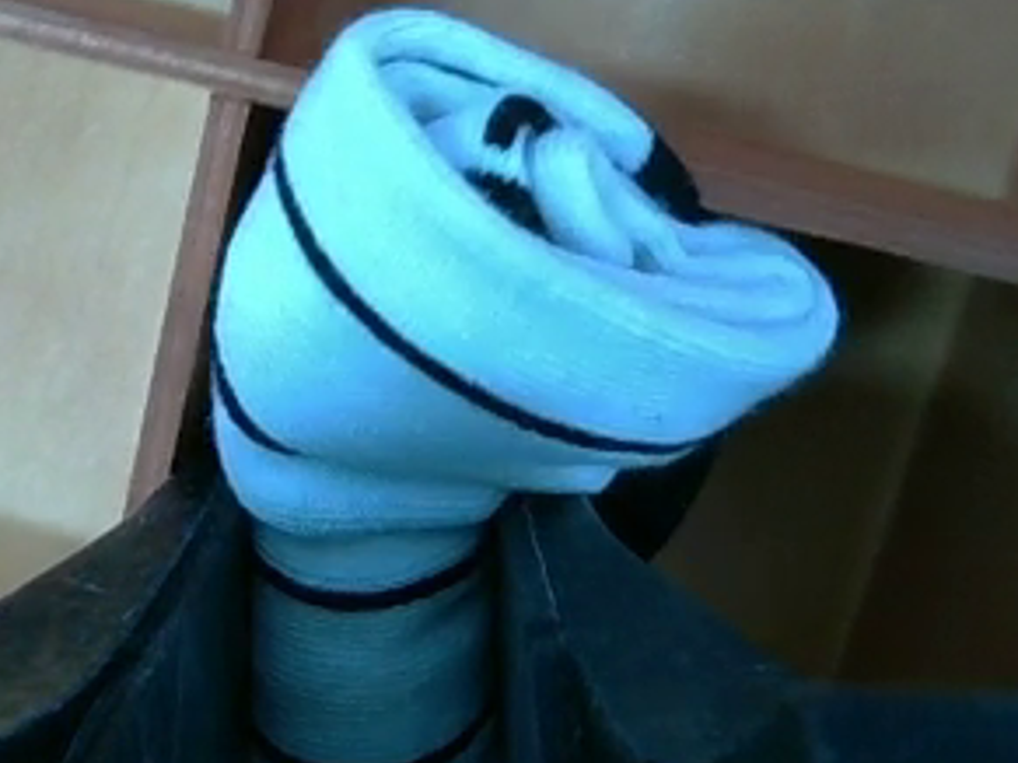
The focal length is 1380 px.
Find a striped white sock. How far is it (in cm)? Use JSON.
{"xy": [488, 299], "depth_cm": 9.2}
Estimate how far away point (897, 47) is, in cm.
16.3
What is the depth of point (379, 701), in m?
0.11
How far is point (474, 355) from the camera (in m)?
0.09
